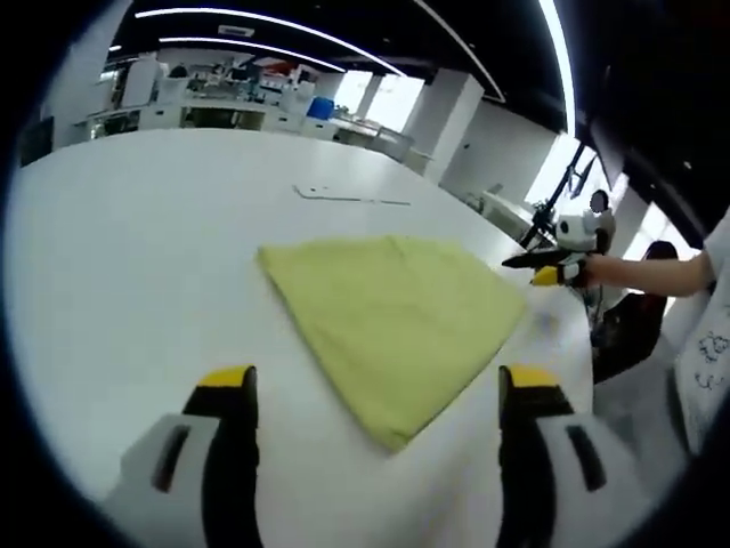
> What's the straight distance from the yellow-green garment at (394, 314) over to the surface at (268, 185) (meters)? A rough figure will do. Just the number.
0.30
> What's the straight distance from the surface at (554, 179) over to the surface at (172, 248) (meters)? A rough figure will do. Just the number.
5.40
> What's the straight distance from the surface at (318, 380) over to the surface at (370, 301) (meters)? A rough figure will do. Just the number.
0.10
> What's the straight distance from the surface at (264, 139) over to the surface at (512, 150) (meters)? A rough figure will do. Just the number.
5.16
